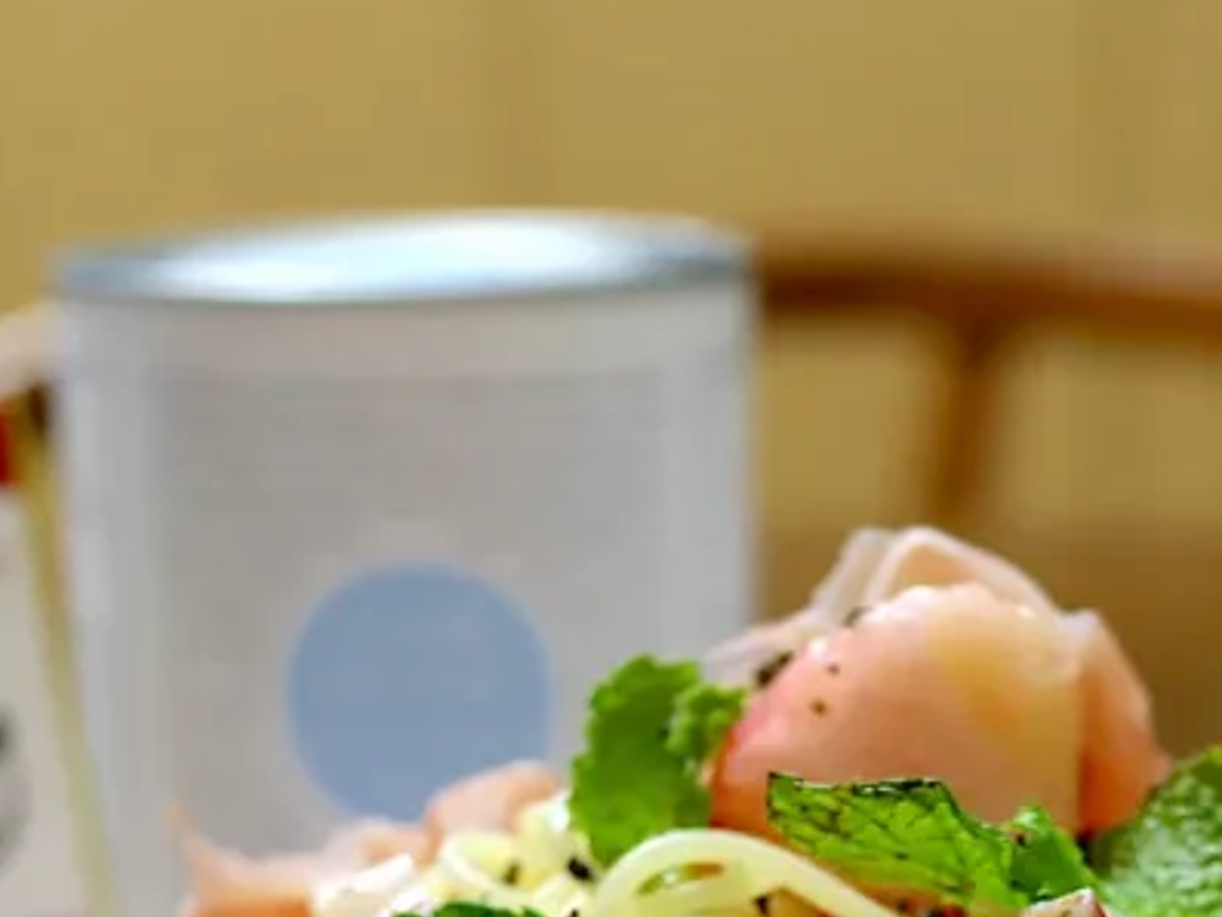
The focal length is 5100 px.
[INFO] the mint sprig seen at (1041,863) distance from viewpoint (centimetres): 47.8
[INFO] the white metal can distance from viewpoint (centimetres): 65.6
[INFO] the point at (340,521) distance from viewpoint (centimetres): 65.7
[INFO] the point at (789,718) distance from viewpoint (centimetres): 50.5
[INFO] the point at (644,730) distance from viewpoint (centimetres): 51.3
